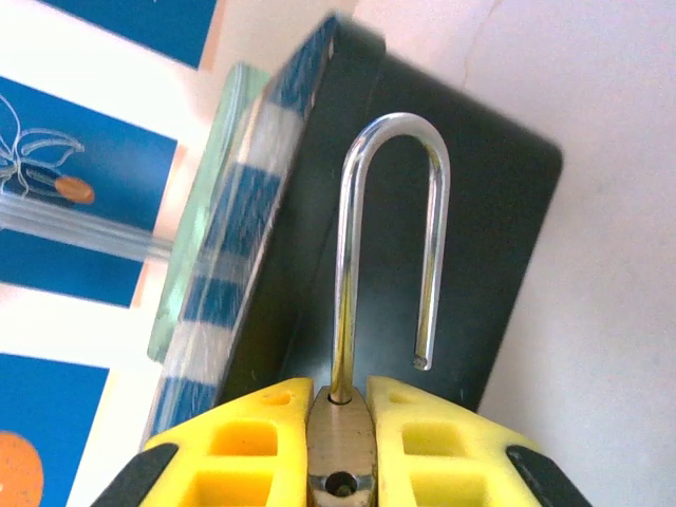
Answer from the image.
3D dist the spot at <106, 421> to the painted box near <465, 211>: 70cm
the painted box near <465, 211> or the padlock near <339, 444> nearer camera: the padlock
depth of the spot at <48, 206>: 72cm
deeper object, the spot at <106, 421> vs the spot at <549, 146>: the spot at <106, 421>
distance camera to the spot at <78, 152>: 62cm
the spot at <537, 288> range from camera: 13cm
